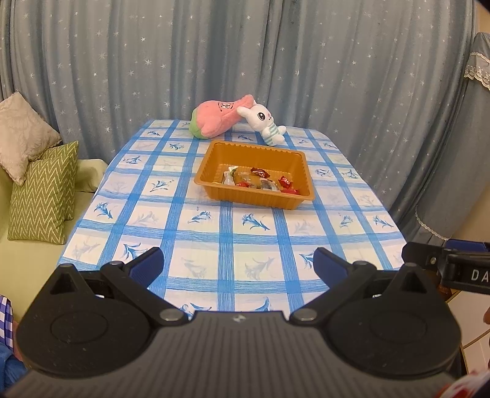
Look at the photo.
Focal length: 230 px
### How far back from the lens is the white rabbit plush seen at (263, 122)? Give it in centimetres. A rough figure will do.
75 centimetres

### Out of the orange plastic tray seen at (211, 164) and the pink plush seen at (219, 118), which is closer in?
The orange plastic tray

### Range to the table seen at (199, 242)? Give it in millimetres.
445 millimetres

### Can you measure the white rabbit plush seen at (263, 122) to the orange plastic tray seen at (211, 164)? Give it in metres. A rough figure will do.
0.27 metres

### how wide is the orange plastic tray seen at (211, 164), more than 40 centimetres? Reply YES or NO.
NO

